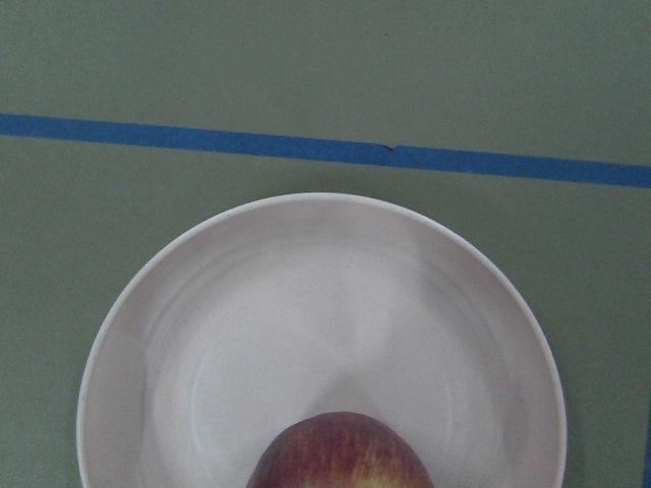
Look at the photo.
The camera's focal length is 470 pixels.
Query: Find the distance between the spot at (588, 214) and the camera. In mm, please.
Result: 215 millimetres.
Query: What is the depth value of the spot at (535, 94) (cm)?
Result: 21.4 centimetres.
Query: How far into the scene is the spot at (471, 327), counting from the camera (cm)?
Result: 20.8 centimetres.
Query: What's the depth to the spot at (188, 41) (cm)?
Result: 21.8 centimetres.
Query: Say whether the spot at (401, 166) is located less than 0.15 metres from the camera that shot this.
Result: No.
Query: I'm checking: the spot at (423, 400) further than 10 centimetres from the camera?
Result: Yes.
